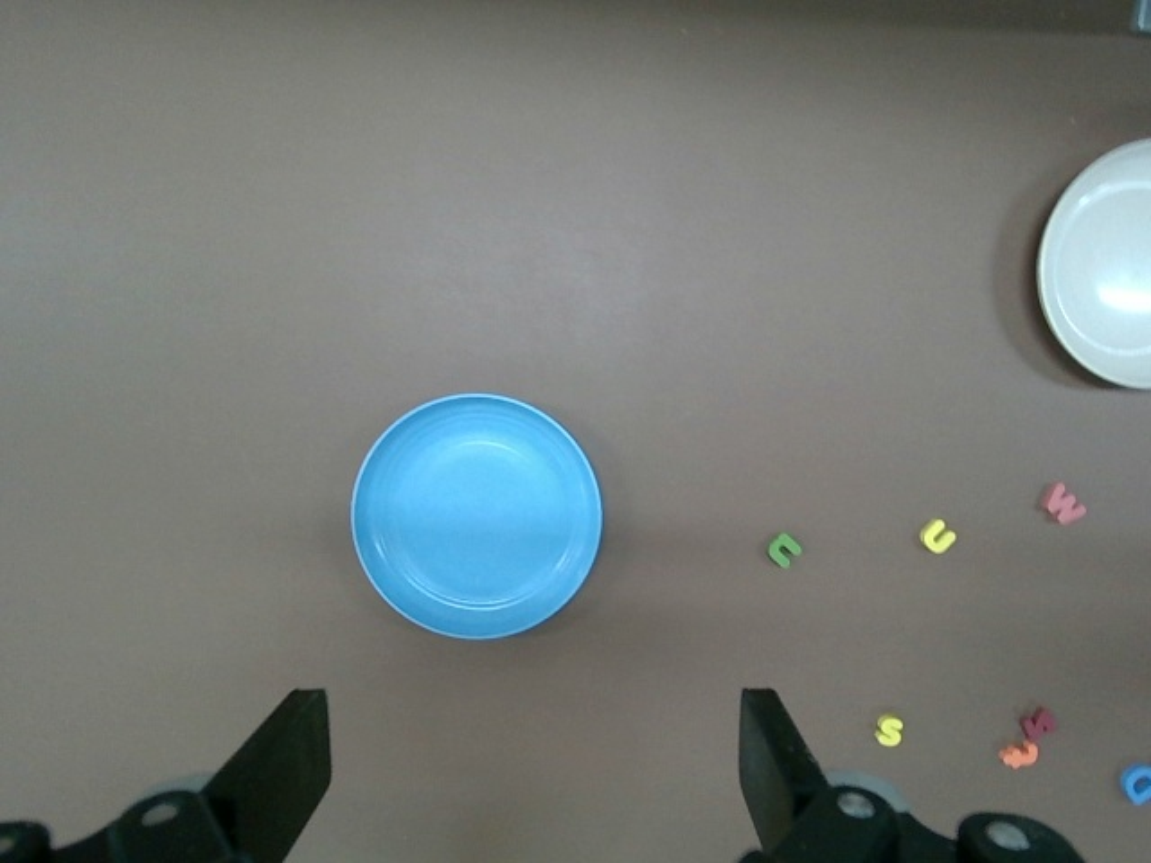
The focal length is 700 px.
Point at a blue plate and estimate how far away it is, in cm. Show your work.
Pixel: (477, 511)
Opposite edges: (351, 516), (601, 516)
Size in the image = 601 - 351 = 250 px
Physical size ≈ 19.9 cm
Depth = focal length · physical size / size in the image = 700 · 19.9 / 250 = 55.7 cm
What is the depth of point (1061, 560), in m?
0.600
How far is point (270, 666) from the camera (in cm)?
58.0
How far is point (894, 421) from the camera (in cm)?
58.3
